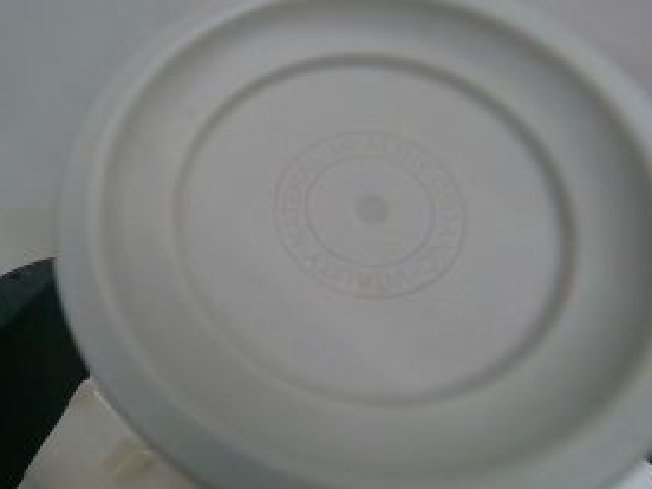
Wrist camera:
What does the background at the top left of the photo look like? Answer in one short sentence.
It is a plain, pale grey surface with no clear detail.
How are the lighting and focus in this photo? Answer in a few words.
Dim and slightly blurry.
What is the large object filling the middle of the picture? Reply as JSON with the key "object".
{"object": "round whitish lid or dish with a circular stamp of words in its centre"}
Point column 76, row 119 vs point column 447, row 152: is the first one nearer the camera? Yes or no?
No.
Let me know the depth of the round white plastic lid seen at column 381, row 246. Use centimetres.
6.6 cm.
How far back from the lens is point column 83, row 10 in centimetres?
10.5 cm.
